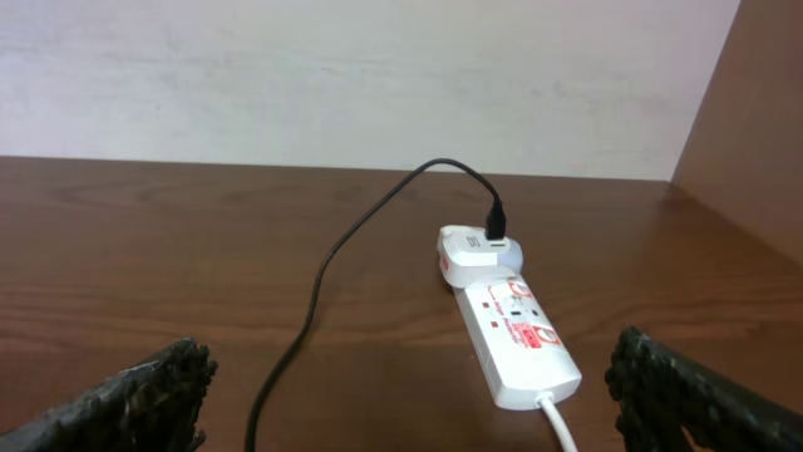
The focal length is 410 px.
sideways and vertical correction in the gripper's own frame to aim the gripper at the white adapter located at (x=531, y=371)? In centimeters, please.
It's 9.2 centimeters to the right and 13.9 centimeters down in the gripper's frame.
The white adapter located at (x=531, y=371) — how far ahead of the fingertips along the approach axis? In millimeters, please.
Around 143 millimeters to go.
